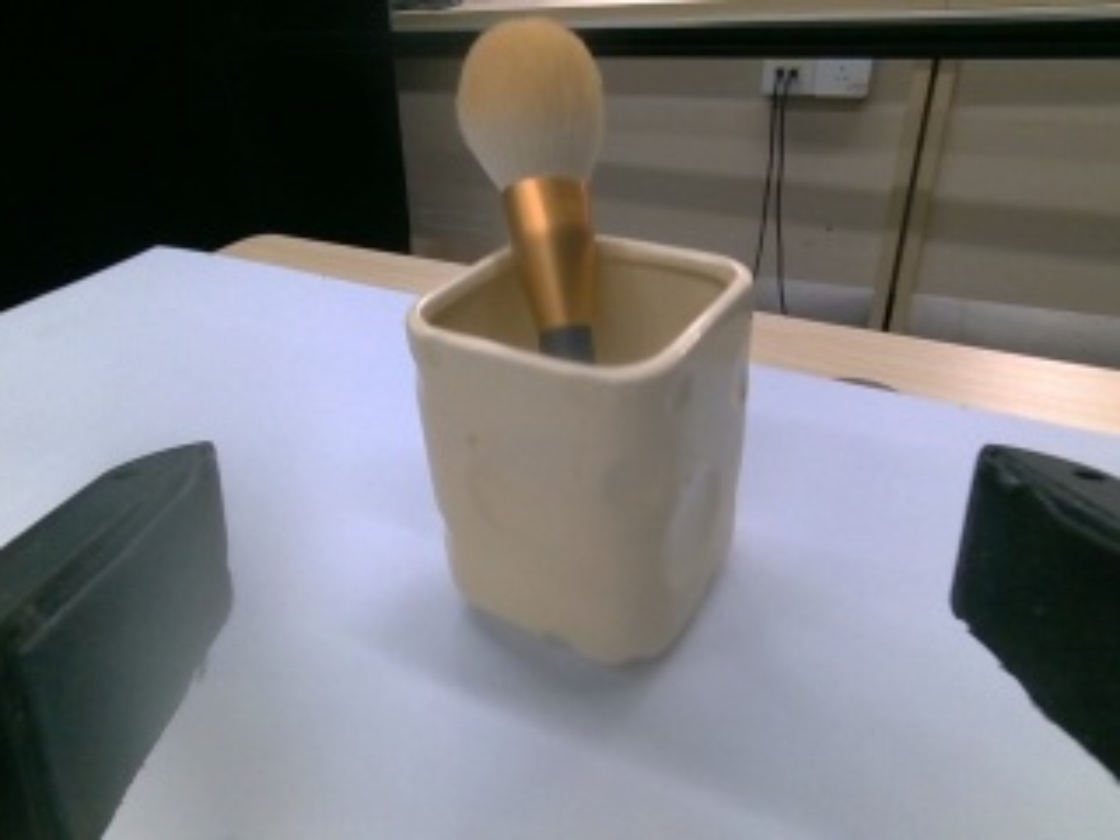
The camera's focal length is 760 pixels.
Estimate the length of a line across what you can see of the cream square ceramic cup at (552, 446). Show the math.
Physical size ≈ 9.5 cm
Opposite edges: (424, 438), (738, 459)
Size in the image = √((738 - 424)² + (459 - 438)²) = 315 px
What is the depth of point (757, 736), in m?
0.214
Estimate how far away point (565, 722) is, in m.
0.223
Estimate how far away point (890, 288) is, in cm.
139.8
